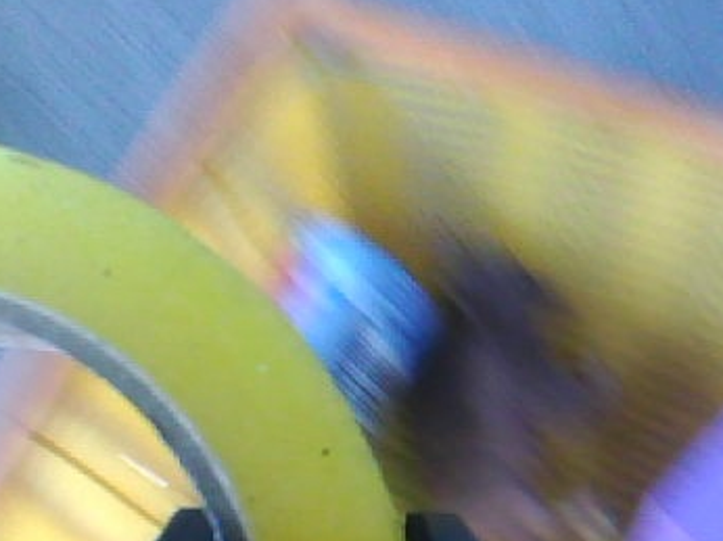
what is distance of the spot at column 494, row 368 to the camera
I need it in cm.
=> 30.8
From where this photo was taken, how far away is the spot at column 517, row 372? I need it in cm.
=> 30.5
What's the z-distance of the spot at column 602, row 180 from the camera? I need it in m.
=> 0.317
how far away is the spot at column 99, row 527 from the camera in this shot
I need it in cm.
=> 28.0
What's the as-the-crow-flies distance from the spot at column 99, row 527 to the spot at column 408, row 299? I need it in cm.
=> 10.8
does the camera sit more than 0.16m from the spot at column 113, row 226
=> No.
